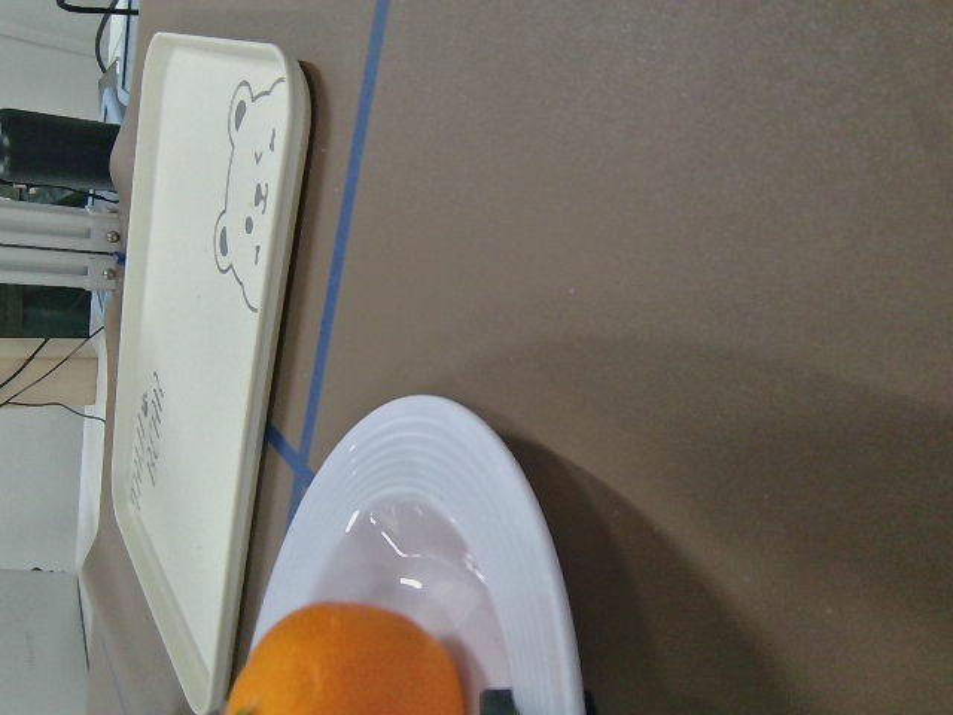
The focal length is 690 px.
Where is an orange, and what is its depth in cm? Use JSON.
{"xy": [338, 659], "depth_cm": 17.5}
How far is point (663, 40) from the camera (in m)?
0.16
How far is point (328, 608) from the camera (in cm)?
19.3
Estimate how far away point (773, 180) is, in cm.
14.1
